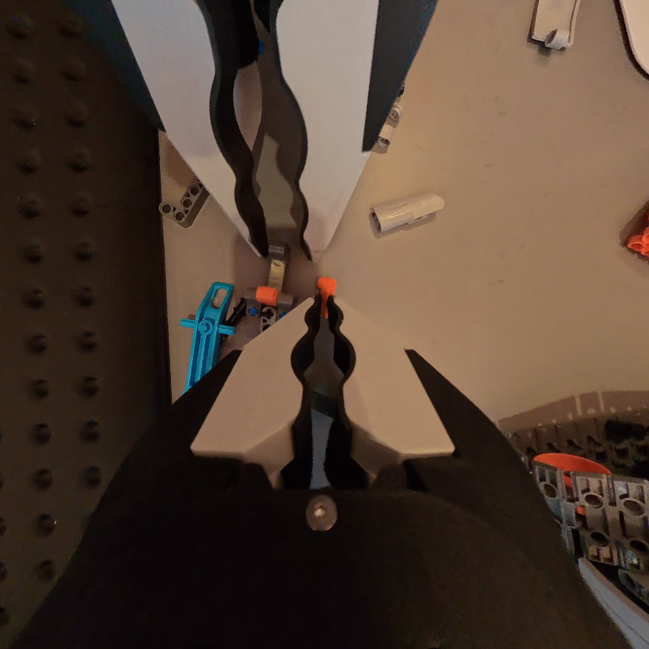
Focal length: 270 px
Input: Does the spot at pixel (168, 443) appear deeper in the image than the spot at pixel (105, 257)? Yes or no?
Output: no
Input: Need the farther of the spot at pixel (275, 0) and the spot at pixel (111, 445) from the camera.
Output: the spot at pixel (111, 445)
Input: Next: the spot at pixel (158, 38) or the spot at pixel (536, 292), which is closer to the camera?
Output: the spot at pixel (158, 38)
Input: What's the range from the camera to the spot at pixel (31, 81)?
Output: ~5.2 inches
